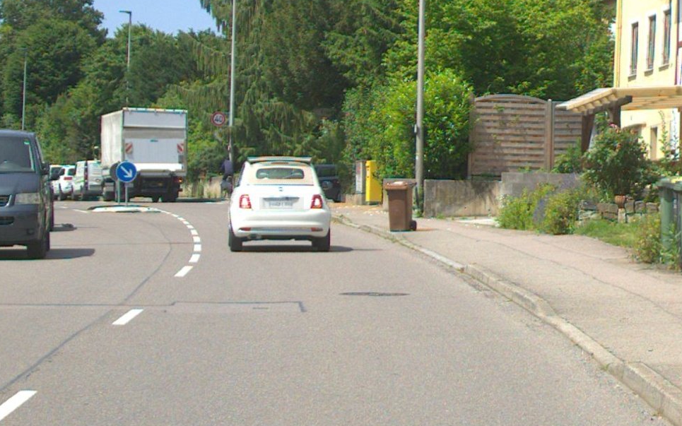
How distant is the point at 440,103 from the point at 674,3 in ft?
28.9

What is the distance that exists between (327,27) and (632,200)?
3592 cm

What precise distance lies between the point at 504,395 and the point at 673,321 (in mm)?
5610

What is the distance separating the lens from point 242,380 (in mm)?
16055

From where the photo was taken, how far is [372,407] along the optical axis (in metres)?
14.7

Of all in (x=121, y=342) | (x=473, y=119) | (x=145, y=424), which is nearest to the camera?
(x=145, y=424)

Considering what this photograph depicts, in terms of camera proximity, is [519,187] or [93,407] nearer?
[93,407]

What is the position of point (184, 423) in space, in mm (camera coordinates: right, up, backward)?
(-870, -1171, -13609)

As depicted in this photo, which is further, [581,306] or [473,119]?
[473,119]

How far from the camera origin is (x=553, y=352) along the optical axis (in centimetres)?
1854

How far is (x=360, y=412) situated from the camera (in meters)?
14.2

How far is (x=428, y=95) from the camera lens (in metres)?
57.6

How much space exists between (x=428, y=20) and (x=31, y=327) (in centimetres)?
4321

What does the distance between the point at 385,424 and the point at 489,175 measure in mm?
43624

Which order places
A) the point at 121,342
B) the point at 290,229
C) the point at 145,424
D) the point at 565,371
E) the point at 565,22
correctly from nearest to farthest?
the point at 145,424, the point at 565,371, the point at 121,342, the point at 290,229, the point at 565,22

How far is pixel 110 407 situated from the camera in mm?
14489

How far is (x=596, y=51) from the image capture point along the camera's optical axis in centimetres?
6207

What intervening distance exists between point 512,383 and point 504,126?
4155cm

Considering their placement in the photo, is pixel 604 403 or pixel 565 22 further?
pixel 565 22

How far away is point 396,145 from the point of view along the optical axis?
232ft

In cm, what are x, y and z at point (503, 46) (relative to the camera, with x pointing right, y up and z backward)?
(416, 425, -6194)

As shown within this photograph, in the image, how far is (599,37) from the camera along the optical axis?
6950 cm

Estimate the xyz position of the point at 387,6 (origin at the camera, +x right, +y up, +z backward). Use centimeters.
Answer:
(136, 600, -7081)
